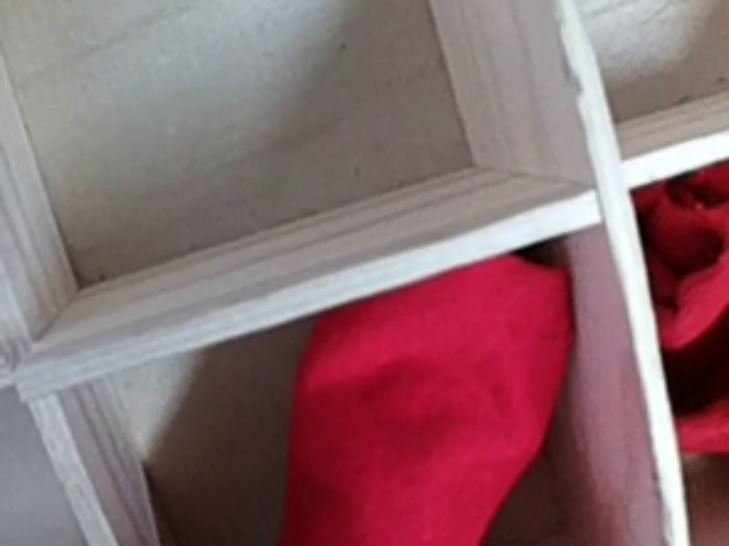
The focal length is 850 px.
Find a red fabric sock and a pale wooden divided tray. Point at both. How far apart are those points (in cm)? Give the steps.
Red fabric sock: pixel (428, 386), depth ≈ 11.7 cm
Pale wooden divided tray: pixel (159, 8), depth ≈ 13.6 cm
Offset in the image plane ≈ 7.3 cm
Depth offset = 13.6 − 11.7 = 1.9 cm
Straight-line distance = √(offset in the image plane² + depth offset²) = √(7.3² + 1.9²) = 7.5 cm
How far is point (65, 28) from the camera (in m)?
0.134
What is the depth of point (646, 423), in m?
0.103
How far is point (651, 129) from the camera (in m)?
0.131
